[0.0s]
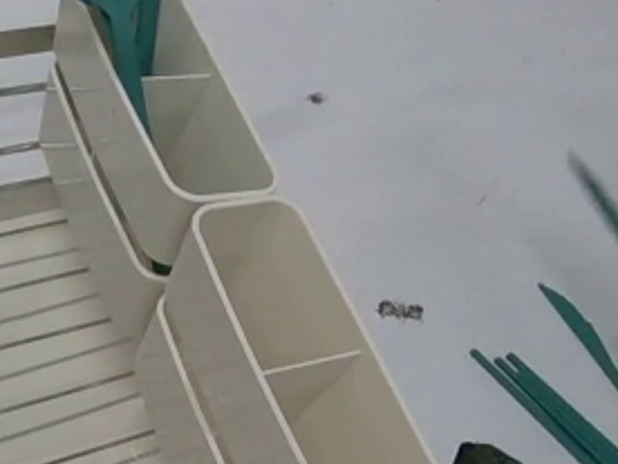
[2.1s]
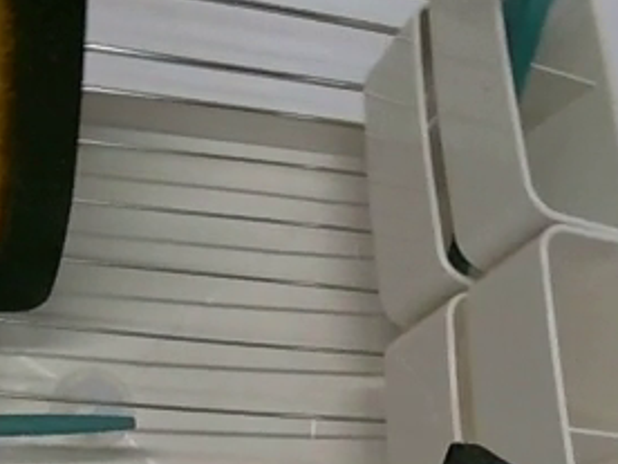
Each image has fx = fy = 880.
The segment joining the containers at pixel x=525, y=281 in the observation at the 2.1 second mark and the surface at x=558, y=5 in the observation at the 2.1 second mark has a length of 13 centimeters.
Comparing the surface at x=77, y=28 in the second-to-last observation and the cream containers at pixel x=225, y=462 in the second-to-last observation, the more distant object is the surface at x=77, y=28 in the second-to-last observation.
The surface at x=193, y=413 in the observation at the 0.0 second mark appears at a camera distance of 31 centimeters.
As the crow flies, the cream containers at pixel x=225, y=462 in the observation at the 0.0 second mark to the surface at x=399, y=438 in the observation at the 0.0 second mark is 6 centimeters.
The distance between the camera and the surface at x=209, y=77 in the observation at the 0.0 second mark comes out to 35 centimeters.
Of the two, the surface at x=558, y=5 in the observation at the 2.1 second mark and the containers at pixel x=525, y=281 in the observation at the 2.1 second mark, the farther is the surface at x=558, y=5 in the observation at the 2.1 second mark.
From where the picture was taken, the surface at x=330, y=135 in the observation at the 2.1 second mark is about 44 centimeters away.
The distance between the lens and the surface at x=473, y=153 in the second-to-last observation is 62 centimeters.
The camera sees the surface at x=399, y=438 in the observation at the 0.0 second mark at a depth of 28 centimeters.
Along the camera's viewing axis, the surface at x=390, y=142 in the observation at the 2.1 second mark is 36 centimeters out.
